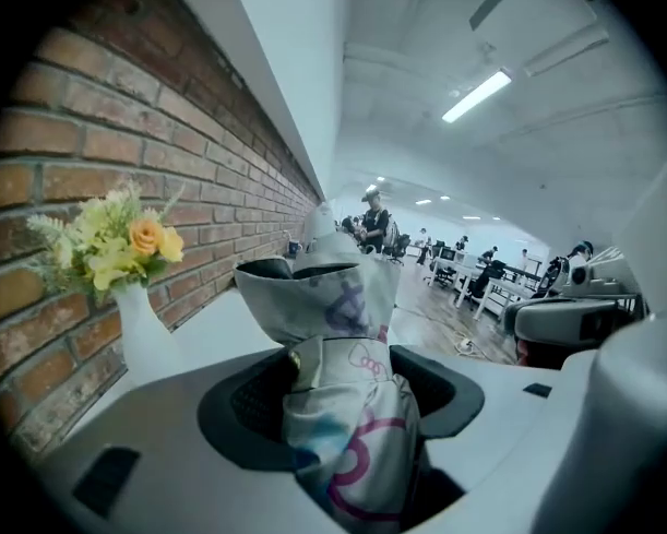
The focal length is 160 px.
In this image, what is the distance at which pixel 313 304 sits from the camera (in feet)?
0.233

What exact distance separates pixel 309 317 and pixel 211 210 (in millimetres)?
510

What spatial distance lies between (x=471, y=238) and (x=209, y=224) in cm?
605.7

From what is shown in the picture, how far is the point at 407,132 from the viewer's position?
7.664 ft

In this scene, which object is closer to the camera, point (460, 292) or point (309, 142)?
point (309, 142)

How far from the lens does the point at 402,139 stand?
2.397 m

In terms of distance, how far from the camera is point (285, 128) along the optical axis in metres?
0.568

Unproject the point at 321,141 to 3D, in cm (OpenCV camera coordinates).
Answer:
(-10.4, -100.9, 113.8)

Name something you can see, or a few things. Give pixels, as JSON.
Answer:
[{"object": "umbrella", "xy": [341, 348]}]

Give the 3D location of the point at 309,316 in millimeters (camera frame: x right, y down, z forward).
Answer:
(-11, 22, 73)

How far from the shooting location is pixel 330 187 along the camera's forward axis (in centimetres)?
268.0

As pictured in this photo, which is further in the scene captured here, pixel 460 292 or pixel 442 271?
pixel 442 271

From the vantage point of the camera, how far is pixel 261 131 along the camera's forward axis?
1.731ft

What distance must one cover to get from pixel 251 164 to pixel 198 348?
63.5 centimetres

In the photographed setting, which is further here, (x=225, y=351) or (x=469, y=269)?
(x=469, y=269)

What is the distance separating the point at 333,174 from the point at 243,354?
307.1 centimetres

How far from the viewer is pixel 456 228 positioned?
14.025ft

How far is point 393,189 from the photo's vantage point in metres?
4.184
